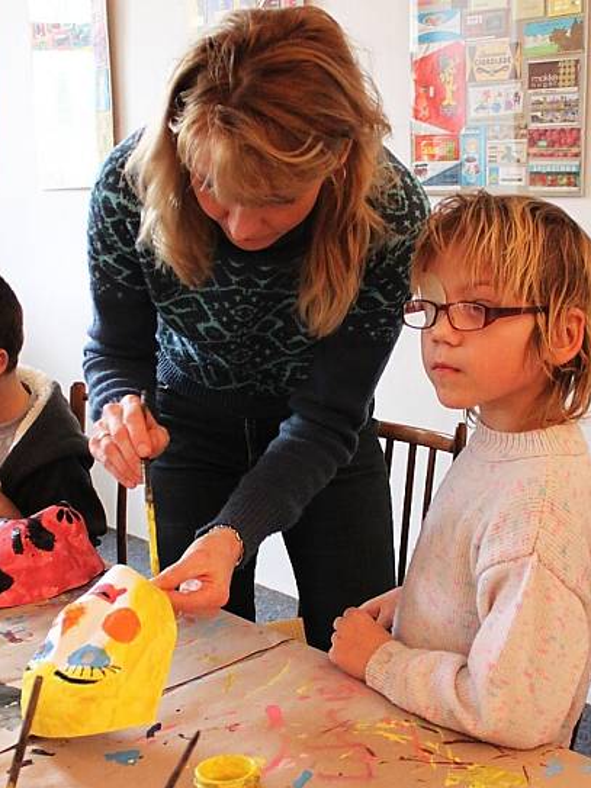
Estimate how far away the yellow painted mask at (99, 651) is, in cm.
109.1
